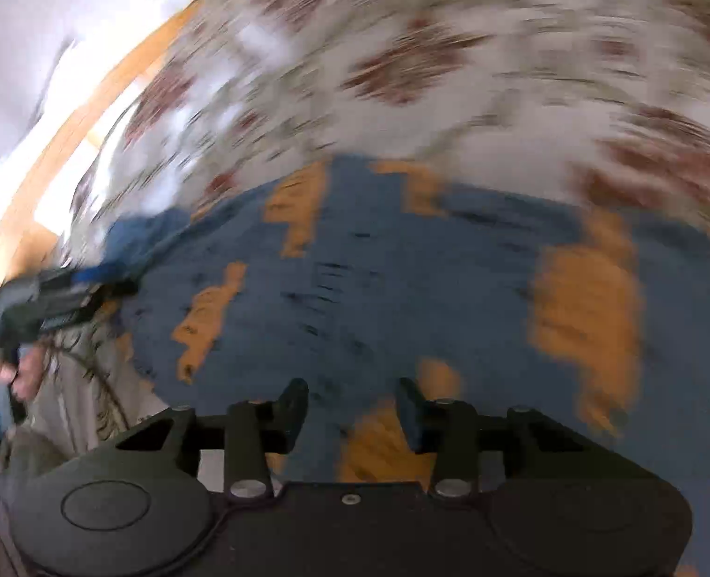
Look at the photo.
How far off is the point at (239, 29) from whoever took this picture? [m]
0.418
Distance of the point at (125, 173) from the lens? [m]
0.372
Tell me how far into the scene the point at (523, 73) sits, measured from the camera. [m]
0.221
Would you say the point at (637, 208) is behind the point at (229, 387), depth-wise, from the camera's view? Yes or no?
No.
